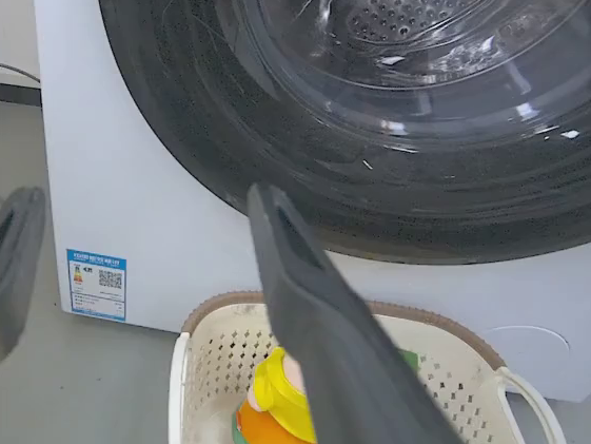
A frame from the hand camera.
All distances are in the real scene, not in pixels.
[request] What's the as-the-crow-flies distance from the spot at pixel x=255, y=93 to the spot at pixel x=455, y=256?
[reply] 0.223 m
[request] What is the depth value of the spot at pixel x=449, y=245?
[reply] 0.484 m
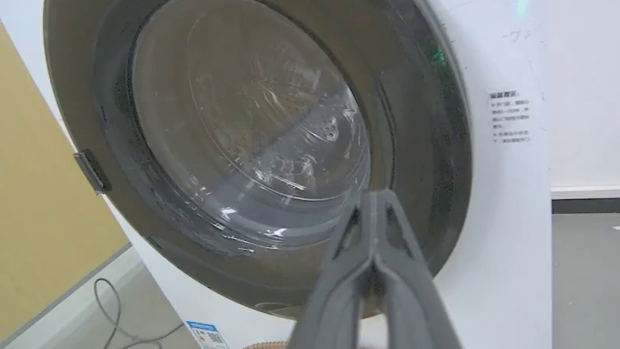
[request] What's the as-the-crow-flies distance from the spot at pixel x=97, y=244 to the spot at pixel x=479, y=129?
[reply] 1.185 m
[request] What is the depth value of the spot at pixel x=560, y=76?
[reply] 0.698 m
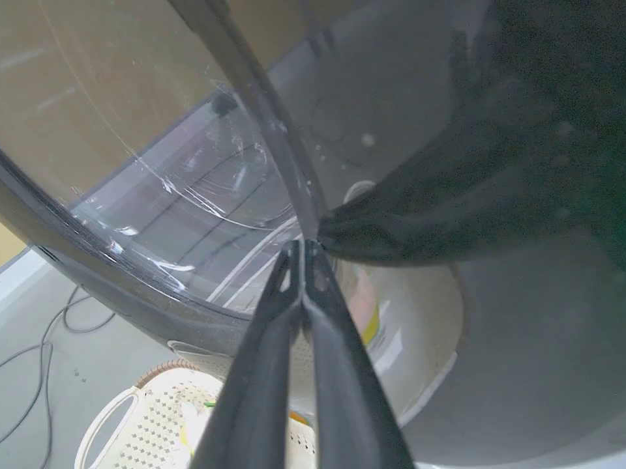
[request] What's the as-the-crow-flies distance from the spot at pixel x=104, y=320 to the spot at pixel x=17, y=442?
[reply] 0.272 m
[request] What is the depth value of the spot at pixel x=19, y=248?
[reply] 0.862 m
